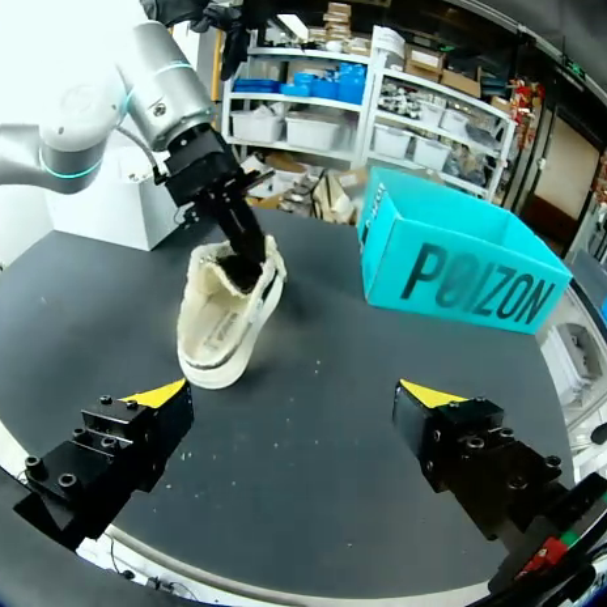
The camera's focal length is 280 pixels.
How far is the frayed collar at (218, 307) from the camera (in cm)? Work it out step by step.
Real size: about 10.5 cm
Edges: (182, 300), (268, 317)
Size in the image = sqrt((268 - 182)^2 + (317 - 300)^2) = 88 px
Depth = focal length * real size / size in the image = 280 * 10.5 / 88 = 33.4 cm
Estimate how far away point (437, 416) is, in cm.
7.6
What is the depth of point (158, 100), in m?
0.22
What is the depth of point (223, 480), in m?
0.21
